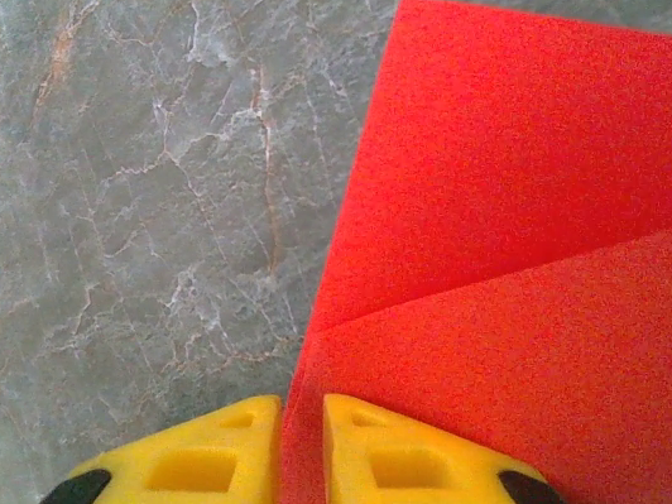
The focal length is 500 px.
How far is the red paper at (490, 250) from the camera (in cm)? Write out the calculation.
Real size ≈ 6.1 cm
Edges: (490, 9), (490, 445)
Size in the image = 445 − 9 = 436 px
Distance = focal length × real size / size in the image = 500 × 6.1 / 436 = 7.0 cm
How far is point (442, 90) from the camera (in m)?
0.07
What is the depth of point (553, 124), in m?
0.06
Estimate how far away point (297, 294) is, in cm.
10.0
